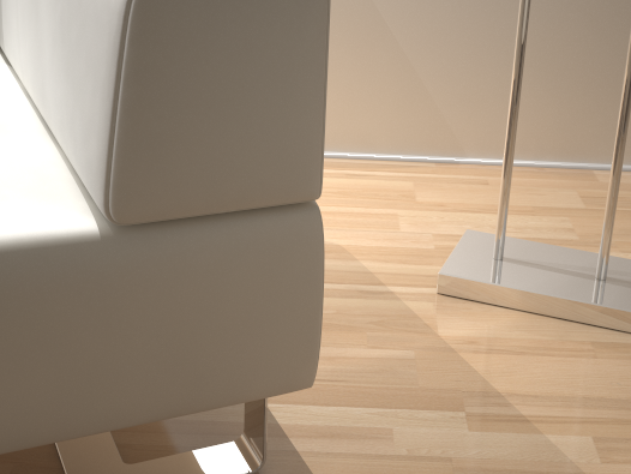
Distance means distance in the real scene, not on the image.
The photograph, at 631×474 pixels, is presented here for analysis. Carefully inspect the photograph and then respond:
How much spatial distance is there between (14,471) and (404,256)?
0.74 m

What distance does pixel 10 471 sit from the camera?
3.82 feet

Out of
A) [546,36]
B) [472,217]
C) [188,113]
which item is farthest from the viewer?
[546,36]

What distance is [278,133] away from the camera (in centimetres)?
85

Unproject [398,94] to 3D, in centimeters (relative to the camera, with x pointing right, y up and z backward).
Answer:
(16, 28, -205)

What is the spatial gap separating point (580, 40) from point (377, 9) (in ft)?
1.30

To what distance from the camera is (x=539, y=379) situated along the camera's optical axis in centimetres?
137

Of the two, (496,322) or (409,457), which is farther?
(496,322)

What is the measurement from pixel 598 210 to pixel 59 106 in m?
1.21

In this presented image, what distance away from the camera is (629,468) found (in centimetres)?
120

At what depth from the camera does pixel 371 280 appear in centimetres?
161

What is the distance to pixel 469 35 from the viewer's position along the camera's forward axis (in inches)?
78.7

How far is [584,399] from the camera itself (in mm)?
1330

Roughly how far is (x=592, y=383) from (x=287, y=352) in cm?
57

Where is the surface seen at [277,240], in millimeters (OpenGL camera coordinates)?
(-32, -2, -896)

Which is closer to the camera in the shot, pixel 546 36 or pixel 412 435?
pixel 412 435

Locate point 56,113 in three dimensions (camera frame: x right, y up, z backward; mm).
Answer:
(-235, 113, -955)

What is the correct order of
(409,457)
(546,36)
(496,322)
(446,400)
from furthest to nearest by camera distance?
(546,36) > (496,322) > (446,400) > (409,457)

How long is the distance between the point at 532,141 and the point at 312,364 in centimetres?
124

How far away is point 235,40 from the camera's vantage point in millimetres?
803

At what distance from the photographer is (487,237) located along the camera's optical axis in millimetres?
1687

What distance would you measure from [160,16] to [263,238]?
0.21 meters

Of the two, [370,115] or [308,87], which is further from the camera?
[370,115]
